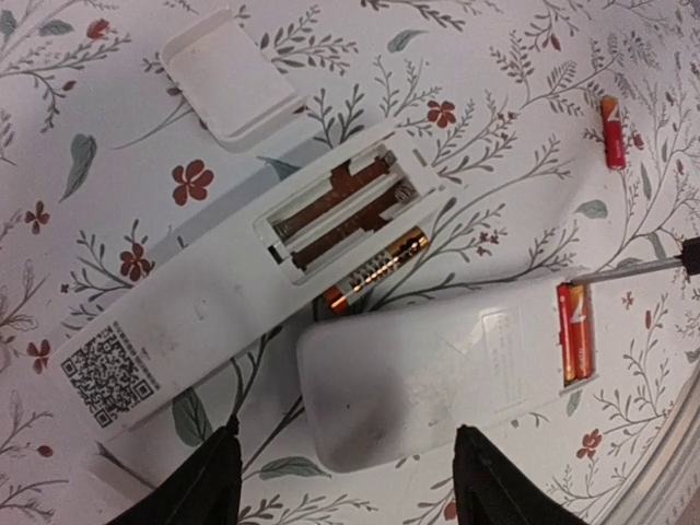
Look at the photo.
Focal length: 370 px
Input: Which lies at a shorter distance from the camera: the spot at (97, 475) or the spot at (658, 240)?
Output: spot at (97, 475)
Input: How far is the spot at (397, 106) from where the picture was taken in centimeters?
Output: 14.3
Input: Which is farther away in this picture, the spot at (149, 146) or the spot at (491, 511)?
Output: spot at (149, 146)
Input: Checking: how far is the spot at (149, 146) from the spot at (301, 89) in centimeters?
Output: 6.3
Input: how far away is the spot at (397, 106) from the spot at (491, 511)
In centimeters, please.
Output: 14.2
